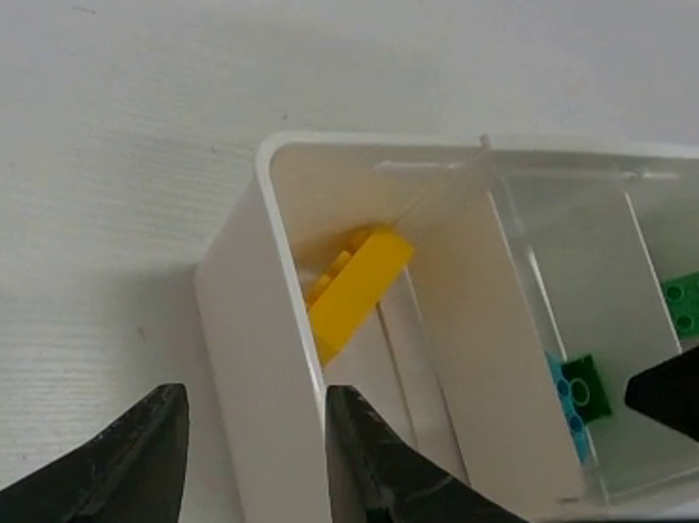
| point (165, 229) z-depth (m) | 0.298 |
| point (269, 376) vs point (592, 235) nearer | point (269, 376) |
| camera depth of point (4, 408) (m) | 0.240 |
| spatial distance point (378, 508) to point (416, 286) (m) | 0.266 |
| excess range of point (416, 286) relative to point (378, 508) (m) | 0.264 |
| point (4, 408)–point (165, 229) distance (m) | 0.096 |
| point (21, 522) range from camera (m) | 0.074 |
